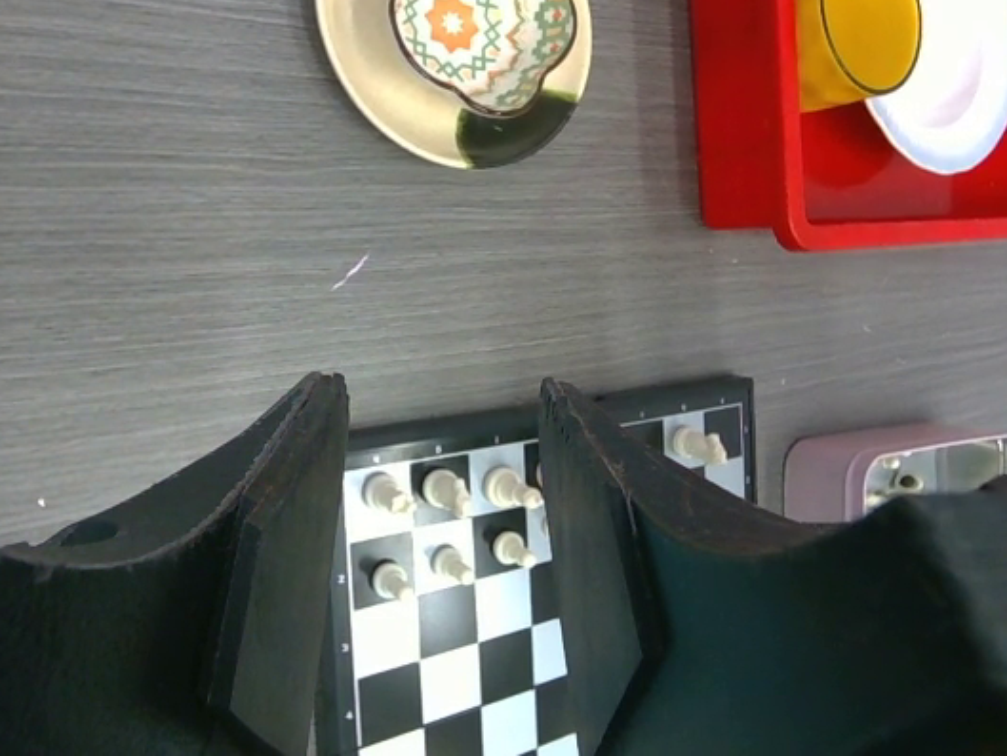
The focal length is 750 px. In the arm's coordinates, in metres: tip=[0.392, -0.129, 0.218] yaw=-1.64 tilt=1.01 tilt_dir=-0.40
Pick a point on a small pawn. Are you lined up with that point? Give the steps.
Small pawn: at (507, 490)
Where the gripper would land if lowered straight down: (230, 365)
Offset right in the image ≈ 0.131 m
Offset up in the image ≈ -0.062 m
Image right, in the arm's axes = (cos(yaw), sin(yaw)) = (cos(-1.64), sin(-1.64)) = (-0.069, -0.998)
Image up, in the arm's axes = (-sin(yaw), cos(yaw)) = (0.998, -0.069)
Move = offset right · image right + offset up · image up = 0.131 · (-0.069, -0.998) + (-0.062) · (0.998, -0.069) = (-0.071, -0.126) m
Target = tip + move = (0.392, -0.129) + (-0.071, -0.126) = (0.321, -0.255) m
Distance to move = √((-0.071)² + (-0.126)²) = 0.145 m
Lined up (within 0.02 m)? 0.145 ≥ 0.02, so no
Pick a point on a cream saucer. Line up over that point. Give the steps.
Cream saucer: at (423, 117)
Where the gripper would land if lowered straight down: (230, 365)
Offset right in the image ≈ 0.086 m
Offset up in the image ≈ 0.119 m
Image right, in the arm's axes = (cos(yaw), sin(yaw)) = (cos(-1.64), sin(-1.64)) = (-0.069, -0.998)
Image up, in the arm's axes = (-sin(yaw), cos(yaw)) = (0.998, -0.069)
Move = offset right · image right + offset up · image up = 0.086 · (-0.069, -0.998) + 0.119 · (0.998, -0.069) = (0.113, -0.094) m
Target = tip + move = (0.392, -0.129) + (0.113, -0.094) = (0.505, -0.223) m
Distance to move = √(0.113² + (-0.094)²) = 0.147 m
Lined up to begin with (within 0.02 m)? 0.147 ≥ 0.02, so no
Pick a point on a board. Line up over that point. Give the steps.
Board: at (452, 671)
Where the gripper would land if lowered straight down: (230, 365)
Offset right in the image ≈ 0.104 m
Offset up in the image ≈ -0.148 m
Image right, in the arm's axes = (cos(yaw), sin(yaw)) = (cos(-1.64), sin(-1.64)) = (-0.069, -0.998)
Image up, in the arm's axes = (-sin(yaw), cos(yaw)) = (0.998, -0.069)
Move = offset right · image right + offset up · image up = 0.104 · (-0.069, -0.998) + (-0.148) · (0.998, -0.069) = (-0.155, -0.094) m
Target = tip + move = (0.392, -0.129) + (-0.155, -0.094) = (0.237, -0.223) m
Distance to move = √((-0.155)² + (-0.094)²) = 0.181 m
Lined up to begin with (within 0.02 m)? 0.181 ≥ 0.02, so no
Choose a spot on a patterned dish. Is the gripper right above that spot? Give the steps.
Patterned dish: at (482, 12)
Where the gripper would land if lowered straight down: (230, 365)
Offset right in the image ≈ 0.114 m
Offset up in the image ≈ 0.174 m
Image right, in the arm's axes = (cos(yaw), sin(yaw)) = (cos(-1.64), sin(-1.64)) = (-0.069, -0.998)
Image up, in the arm's axes = (-sin(yaw), cos(yaw)) = (0.998, -0.069)
Move = offset right · image right + offset up · image up = 0.114 · (-0.069, -0.998) + 0.174 · (0.998, -0.069) = (0.166, -0.126) m
Target = tip + move = (0.392, -0.129) + (0.166, -0.126) = (0.558, -0.255) m
Distance to move = √(0.166² + (-0.126)²) = 0.208 m
Lined up (within 0.02 m)? 0.208 ≥ 0.02, so no
